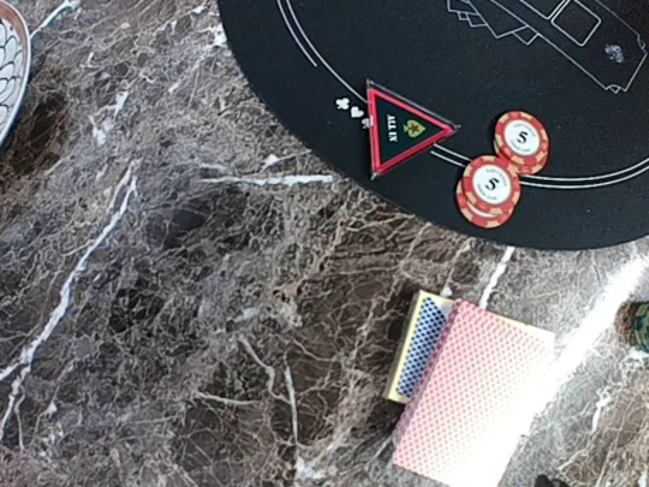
What is the distance between the camera and the red triangle marker @ 403,129? Measure in millimeters. 310 mm
Measure the surface at 604,104 to the red triangle marker @ 403,129, straight line. Measure in millimeters. 170 mm
Camera distance of the surface at 604,104? Measure in millimeters. 324 mm
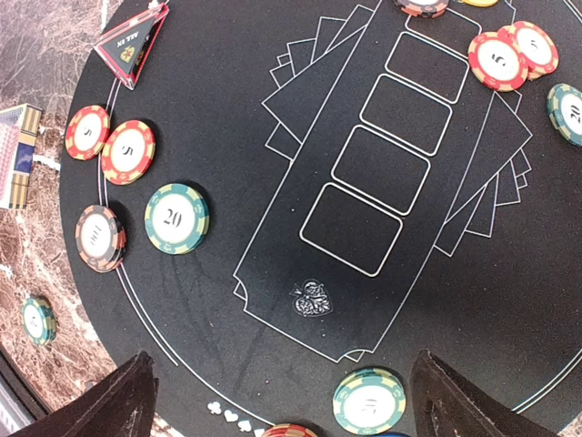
What is the distance between the camera and the surface at 95,40? Measure in millimeters. 201 mm
Measure the surface at 546,314 to the red-and-black triangular marker @ 134,41, straight line. Measure in millimeters. 325 mm
Camera distance of the red-and-black triangular marker @ 134,41? Measure in millimeters. 182 mm
